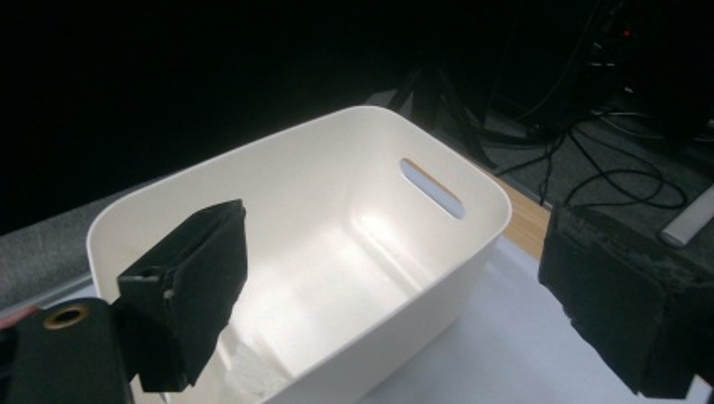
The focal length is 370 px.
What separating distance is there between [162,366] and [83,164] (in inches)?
51.90

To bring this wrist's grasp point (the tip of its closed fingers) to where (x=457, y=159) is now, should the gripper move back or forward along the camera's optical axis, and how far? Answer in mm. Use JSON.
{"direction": "forward", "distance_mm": 183}

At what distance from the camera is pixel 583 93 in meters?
1.537

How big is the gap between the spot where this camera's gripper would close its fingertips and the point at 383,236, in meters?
0.305

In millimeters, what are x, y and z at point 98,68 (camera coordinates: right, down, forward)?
(-700, -362, 987)

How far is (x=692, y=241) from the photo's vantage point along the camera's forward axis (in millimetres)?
1192

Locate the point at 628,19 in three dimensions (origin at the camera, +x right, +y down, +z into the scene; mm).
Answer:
(1171, -782, 1561)

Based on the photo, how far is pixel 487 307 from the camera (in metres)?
0.362

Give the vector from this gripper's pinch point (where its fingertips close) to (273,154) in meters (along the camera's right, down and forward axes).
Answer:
(-0.081, -0.048, 0.208)

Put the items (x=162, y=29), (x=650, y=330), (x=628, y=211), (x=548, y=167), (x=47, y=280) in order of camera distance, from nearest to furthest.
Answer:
(x=650, y=330) < (x=162, y=29) < (x=47, y=280) < (x=628, y=211) < (x=548, y=167)

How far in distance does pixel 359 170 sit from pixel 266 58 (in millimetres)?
1016

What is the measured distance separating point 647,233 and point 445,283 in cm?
136.7

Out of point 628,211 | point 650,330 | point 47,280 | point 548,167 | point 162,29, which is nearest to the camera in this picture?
point 650,330

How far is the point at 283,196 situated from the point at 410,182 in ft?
0.406

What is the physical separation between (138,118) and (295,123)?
0.558m

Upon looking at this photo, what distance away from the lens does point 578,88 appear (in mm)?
1480

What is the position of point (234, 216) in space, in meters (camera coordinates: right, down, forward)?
(-0.029, 0.004, 0.087)

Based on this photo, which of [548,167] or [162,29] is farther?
[548,167]

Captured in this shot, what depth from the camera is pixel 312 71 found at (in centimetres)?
137.6

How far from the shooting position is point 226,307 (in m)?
0.083

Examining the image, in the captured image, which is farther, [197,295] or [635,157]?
[635,157]

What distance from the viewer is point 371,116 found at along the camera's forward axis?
34.8 cm

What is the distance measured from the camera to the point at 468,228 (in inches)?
12.31

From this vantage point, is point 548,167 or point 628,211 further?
point 548,167

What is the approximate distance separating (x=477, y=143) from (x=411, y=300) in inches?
54.20

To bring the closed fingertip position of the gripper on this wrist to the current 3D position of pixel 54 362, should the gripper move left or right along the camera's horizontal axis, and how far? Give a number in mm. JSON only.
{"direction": "left", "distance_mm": 51}

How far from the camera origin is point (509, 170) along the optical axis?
1459mm
